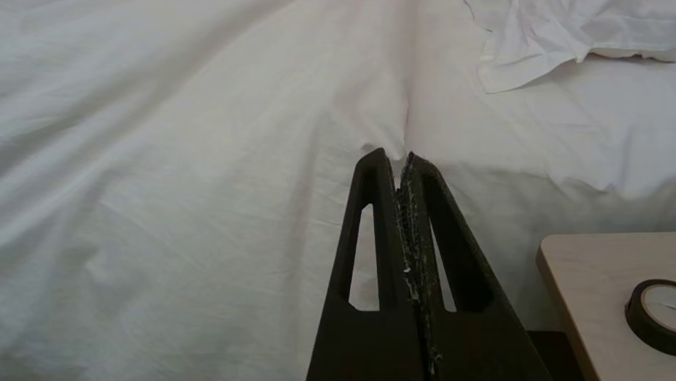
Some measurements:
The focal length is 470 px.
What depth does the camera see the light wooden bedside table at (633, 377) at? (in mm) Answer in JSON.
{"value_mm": 297}

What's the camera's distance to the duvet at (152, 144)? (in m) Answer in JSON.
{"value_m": 0.373}

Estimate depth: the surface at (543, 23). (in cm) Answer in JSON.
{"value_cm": 47.0}

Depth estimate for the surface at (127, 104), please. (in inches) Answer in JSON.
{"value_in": 15.0}

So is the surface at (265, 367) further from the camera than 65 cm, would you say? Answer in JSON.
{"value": false}

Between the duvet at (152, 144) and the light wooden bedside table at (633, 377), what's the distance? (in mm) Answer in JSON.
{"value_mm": 380}

